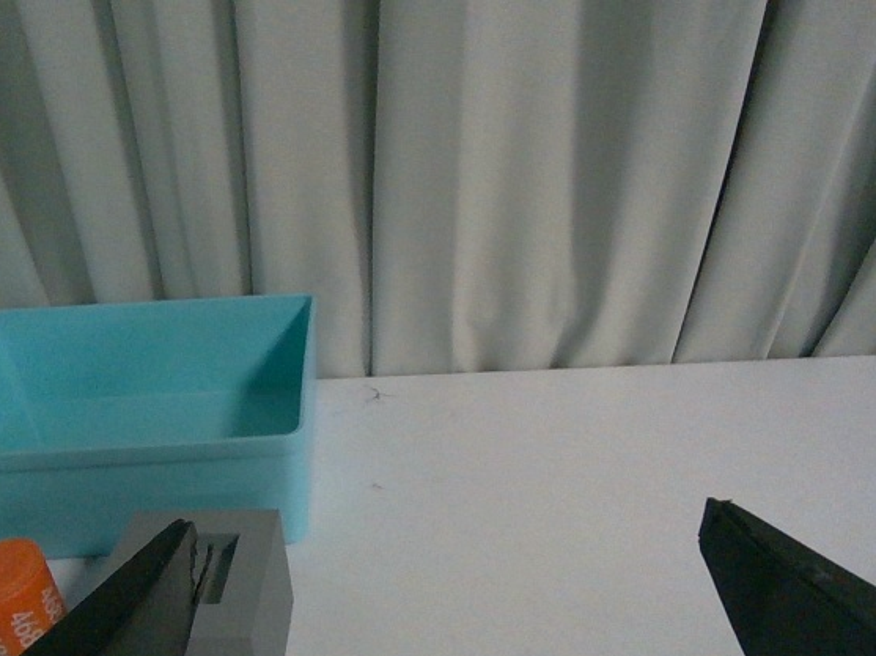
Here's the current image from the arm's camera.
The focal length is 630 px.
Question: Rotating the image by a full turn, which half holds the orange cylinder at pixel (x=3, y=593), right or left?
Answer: Left.

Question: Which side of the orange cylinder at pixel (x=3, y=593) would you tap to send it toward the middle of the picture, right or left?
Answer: Left.

